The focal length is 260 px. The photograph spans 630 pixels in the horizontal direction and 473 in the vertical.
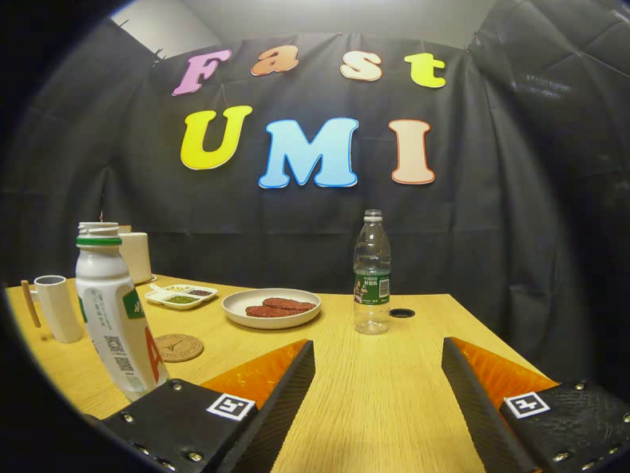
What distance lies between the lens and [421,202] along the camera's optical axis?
85.6 centimetres

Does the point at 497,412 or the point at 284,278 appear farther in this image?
the point at 284,278

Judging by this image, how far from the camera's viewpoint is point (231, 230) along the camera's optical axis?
939mm

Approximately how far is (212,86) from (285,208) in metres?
0.818

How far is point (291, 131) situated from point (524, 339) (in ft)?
3.850

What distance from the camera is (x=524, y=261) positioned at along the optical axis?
626 millimetres

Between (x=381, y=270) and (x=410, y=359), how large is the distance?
18.0 centimetres

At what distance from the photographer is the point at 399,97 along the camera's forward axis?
2.882 ft

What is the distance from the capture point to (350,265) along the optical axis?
0.882 m

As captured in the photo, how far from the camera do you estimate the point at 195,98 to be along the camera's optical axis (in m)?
0.998

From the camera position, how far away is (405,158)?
0.867 meters

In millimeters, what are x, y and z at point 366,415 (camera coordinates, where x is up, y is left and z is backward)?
(-187, -34, -184)

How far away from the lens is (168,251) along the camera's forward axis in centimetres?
97.6

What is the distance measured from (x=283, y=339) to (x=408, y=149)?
0.830 m

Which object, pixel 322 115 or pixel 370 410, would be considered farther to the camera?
pixel 322 115

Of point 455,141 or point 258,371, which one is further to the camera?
point 455,141

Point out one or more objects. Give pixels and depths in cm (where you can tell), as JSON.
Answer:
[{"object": "round cork coaster", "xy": [180, 346], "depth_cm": 32.6}, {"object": "pale plate", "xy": [238, 310]}, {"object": "wooden counter", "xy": [376, 423], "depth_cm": 16.9}, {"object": "small divided dish", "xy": [182, 296], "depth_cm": 55.6}, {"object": "white cup", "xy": [57, 308]}, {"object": "clear plastic water bottle", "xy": [371, 272]}]

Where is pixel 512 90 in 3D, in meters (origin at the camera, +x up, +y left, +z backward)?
(0.657, -0.686, -0.625)
